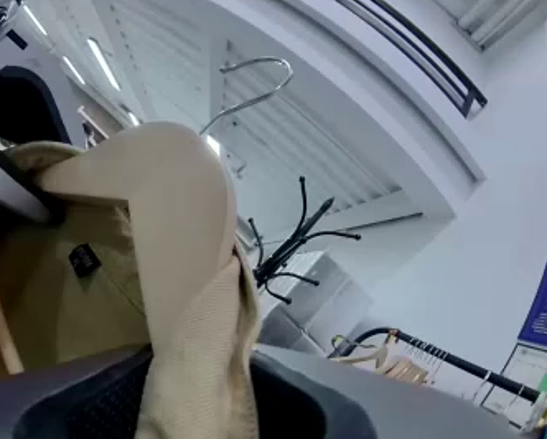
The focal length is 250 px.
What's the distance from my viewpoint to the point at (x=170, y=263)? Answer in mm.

94 mm.

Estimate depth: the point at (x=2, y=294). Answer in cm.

10 cm.

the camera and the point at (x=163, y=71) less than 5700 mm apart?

Yes.

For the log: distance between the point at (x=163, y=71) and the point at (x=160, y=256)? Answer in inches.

141 in.

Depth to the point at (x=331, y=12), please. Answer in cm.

116 cm.

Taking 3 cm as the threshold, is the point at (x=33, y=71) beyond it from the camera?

Yes.

